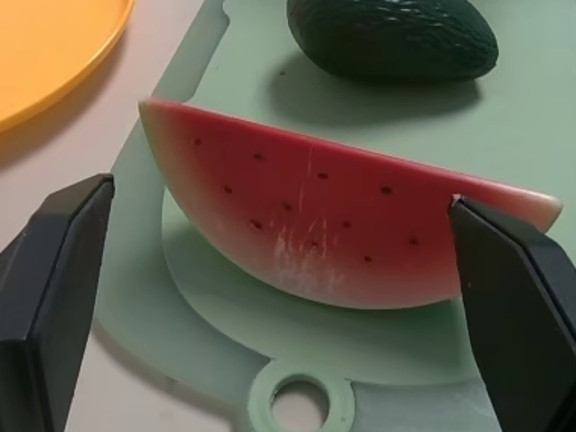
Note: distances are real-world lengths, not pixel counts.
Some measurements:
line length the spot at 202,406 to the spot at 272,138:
89 mm
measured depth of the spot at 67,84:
275 mm
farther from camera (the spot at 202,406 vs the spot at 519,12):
The spot at 519,12
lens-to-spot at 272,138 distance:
174 mm
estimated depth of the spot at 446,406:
189 mm
